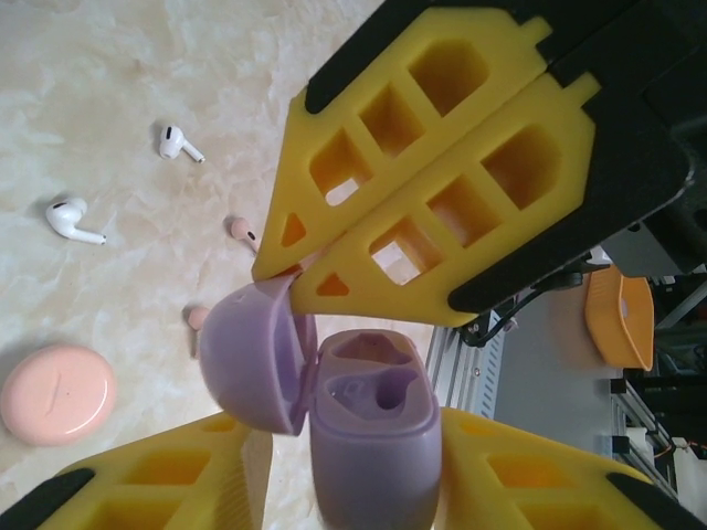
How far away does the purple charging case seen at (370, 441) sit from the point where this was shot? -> The purple charging case seen at (370, 441) sits about 6.1 cm away.
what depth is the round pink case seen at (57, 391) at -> Around 21.0 cm.
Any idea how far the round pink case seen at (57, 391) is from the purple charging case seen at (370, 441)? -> About 21.0 cm.
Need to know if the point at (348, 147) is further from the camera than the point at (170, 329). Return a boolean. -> False
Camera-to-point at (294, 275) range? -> That's 8.4 cm.
